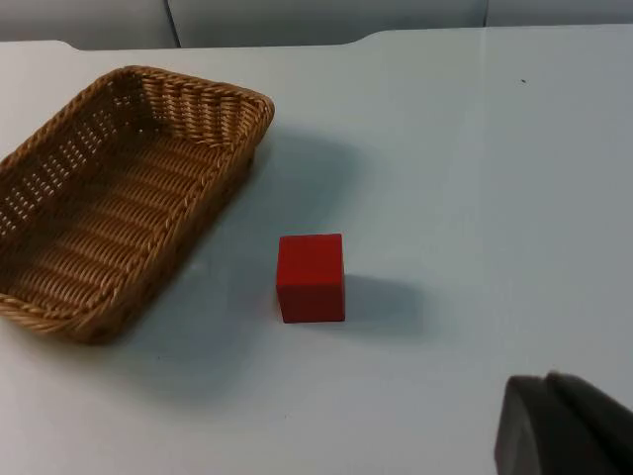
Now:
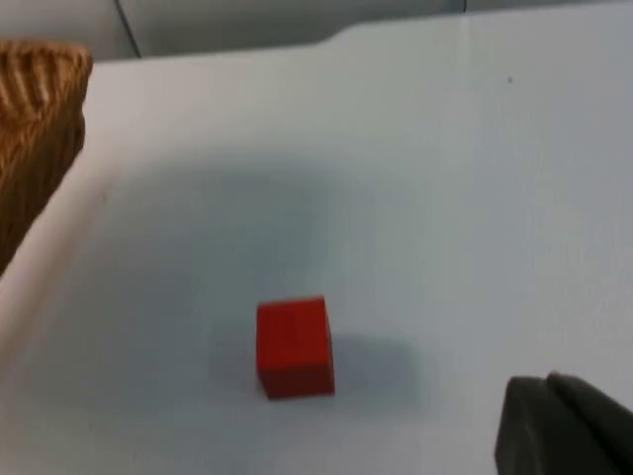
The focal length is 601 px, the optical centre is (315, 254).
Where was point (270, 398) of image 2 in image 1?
[285, 319]
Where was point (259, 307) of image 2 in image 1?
[282, 239]
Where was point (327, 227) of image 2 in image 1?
[346, 190]
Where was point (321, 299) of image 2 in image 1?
[339, 236]
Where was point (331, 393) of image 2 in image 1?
[342, 319]
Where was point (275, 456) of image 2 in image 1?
[287, 371]
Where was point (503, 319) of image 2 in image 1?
[502, 270]
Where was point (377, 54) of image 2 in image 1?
[400, 54]
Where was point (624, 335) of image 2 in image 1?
[612, 289]
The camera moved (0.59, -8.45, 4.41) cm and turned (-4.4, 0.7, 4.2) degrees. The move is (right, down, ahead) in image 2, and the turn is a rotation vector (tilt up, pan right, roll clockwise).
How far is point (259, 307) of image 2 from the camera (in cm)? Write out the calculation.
Match in image 1: (282, 239)
Lens distortion: small
Without the rotation = (282, 239) rotated by (4.4, -0.7, -4.2) degrees = (272, 195)
Disparity in y = 195 − 307 = -112 px
Pixels from centre = 195 − 254 = -59 px
Depth = (focal length × move down − pixels from centre × move ahead) / disparity = (601 × (-8.45) − (-59) × 4.41) / (-112) = (-5078.45 − (-260.19)) / (-112) = -4818.26 / (-112) = 43.0 cm
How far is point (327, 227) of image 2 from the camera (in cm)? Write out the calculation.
Match in image 1: (346, 190)
Lens distortion: small
Without the rotation = (346, 190) rotated by (4.4, -0.7, -4.2) degrees = (332, 141)
Disparity in y = 141 − 227 = -86 px
Pixels from centre = 141 − 254 = -113 px
Depth = (focal length × move down − pixels from centre × move ahead) / disparity = (601 × (-8.45) − (-113) × 4.41) / (-86) = (-5078.45 − (-498.33)) / (-86) = -4580.12 / (-86) = 53.3 cm
